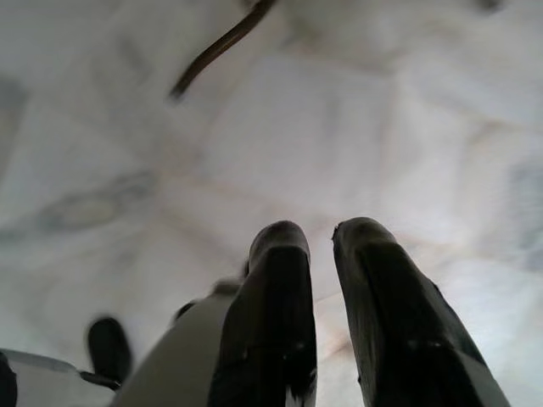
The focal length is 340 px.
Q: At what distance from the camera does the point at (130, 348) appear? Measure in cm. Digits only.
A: 64.3
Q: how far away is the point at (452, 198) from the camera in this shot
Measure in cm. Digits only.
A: 61.4
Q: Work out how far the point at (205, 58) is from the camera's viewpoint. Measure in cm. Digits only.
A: 61.1
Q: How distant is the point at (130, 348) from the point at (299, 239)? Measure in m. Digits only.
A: 0.681
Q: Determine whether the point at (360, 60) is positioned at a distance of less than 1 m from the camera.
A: Yep
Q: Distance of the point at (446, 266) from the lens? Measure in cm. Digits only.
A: 60.6
